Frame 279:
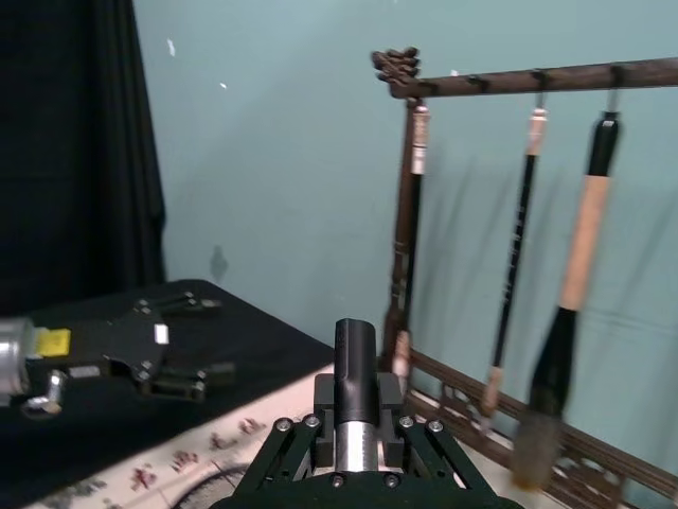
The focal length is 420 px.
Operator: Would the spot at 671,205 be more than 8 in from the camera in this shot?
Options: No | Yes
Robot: Yes
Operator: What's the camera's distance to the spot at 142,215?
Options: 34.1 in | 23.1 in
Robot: 34.1 in
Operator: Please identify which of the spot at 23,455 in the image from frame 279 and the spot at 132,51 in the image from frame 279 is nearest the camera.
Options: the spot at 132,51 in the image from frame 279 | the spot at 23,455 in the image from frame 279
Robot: the spot at 23,455 in the image from frame 279
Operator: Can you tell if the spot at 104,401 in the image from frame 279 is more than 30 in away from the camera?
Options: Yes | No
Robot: No
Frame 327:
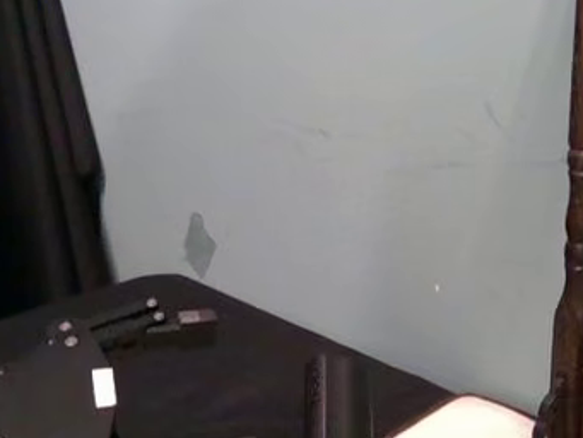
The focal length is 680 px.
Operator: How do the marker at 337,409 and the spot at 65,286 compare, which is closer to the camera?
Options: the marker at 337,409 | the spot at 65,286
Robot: the marker at 337,409
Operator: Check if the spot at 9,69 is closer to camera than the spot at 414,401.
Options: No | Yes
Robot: No
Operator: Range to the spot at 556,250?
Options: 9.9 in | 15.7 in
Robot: 15.7 in
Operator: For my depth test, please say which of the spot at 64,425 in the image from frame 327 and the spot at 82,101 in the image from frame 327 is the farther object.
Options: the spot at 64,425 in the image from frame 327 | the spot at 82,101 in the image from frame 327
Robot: the spot at 82,101 in the image from frame 327
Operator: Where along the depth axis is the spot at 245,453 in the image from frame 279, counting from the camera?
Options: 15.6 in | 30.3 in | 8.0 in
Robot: 15.6 in
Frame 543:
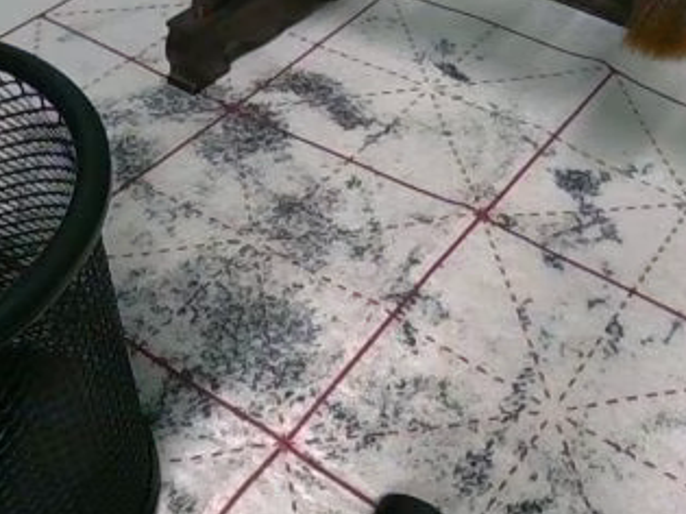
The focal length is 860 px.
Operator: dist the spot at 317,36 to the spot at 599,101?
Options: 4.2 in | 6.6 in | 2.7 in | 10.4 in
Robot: 4.2 in
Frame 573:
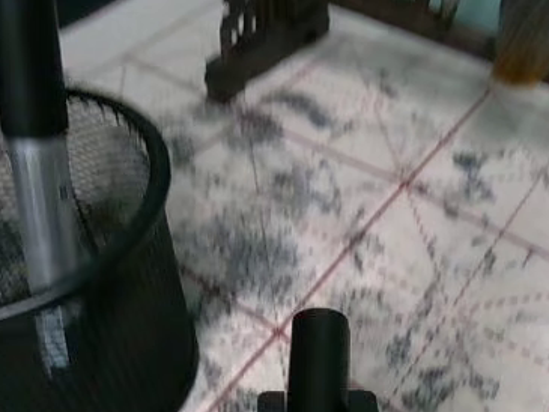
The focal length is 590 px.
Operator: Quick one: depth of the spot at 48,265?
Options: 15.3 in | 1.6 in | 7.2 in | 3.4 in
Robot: 7.2 in
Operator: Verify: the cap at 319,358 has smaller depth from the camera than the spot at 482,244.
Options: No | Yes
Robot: Yes
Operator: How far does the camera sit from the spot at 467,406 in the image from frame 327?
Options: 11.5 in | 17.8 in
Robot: 17.8 in
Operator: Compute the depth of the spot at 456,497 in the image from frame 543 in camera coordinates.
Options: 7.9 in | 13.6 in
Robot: 7.9 in
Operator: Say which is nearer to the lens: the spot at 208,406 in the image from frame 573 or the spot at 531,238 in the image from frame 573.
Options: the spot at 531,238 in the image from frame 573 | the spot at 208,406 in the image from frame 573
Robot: the spot at 208,406 in the image from frame 573
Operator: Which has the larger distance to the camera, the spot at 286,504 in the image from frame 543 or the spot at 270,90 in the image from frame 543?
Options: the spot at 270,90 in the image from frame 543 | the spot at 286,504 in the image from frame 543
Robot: the spot at 270,90 in the image from frame 543
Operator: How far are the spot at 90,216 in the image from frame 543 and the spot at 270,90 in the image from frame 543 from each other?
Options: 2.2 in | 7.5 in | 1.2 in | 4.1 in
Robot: 7.5 in
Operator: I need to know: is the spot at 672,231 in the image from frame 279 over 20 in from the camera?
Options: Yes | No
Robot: No
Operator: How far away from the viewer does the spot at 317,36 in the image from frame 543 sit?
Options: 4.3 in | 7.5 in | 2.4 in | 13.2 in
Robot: 13.2 in
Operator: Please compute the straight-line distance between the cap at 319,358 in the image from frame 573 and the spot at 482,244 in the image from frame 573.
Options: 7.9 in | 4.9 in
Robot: 4.9 in
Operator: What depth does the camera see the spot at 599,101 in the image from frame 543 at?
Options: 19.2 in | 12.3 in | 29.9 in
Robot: 12.3 in
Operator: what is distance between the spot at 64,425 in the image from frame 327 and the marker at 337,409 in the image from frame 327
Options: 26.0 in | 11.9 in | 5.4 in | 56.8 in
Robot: 5.4 in
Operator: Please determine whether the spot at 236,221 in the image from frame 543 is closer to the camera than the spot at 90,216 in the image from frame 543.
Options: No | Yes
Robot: No
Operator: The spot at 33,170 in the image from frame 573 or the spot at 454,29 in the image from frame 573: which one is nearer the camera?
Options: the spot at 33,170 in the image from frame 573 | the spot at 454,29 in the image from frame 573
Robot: the spot at 33,170 in the image from frame 573
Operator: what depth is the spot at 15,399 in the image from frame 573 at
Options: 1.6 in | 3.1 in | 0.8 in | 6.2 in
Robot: 6.2 in
